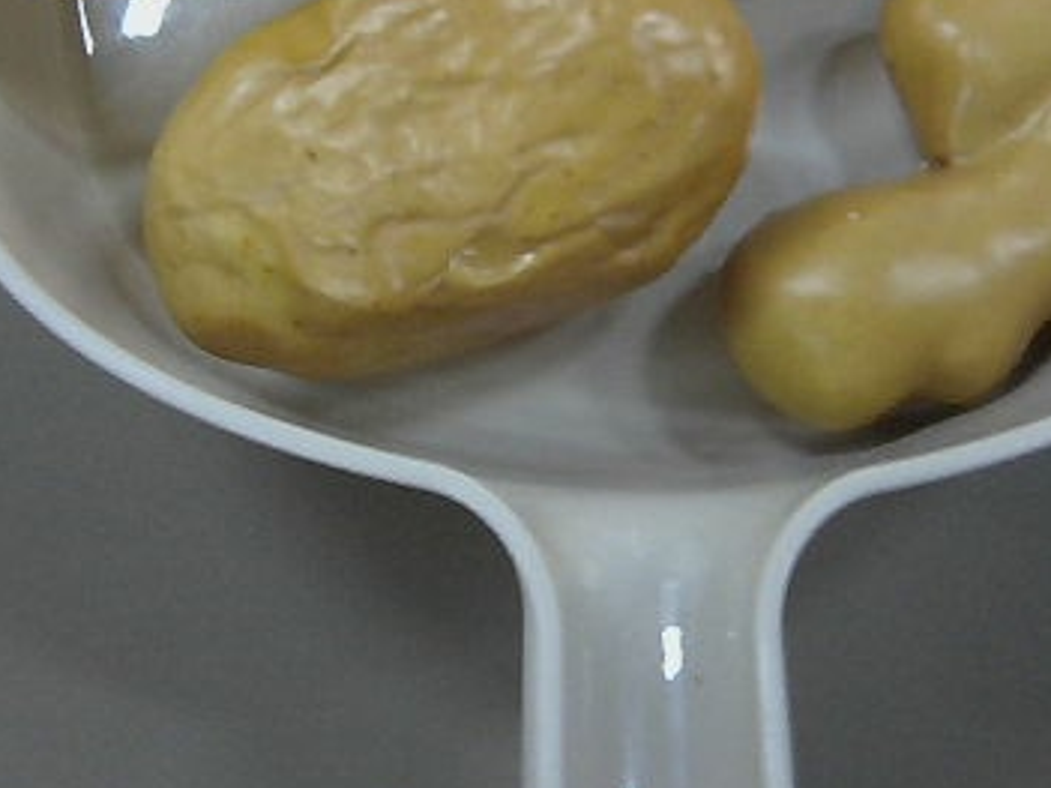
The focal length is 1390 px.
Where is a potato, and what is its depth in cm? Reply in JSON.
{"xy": [489, 136], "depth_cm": 18.2}
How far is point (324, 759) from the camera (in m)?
0.23
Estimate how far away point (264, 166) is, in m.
0.18
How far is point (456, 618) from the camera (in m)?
0.23
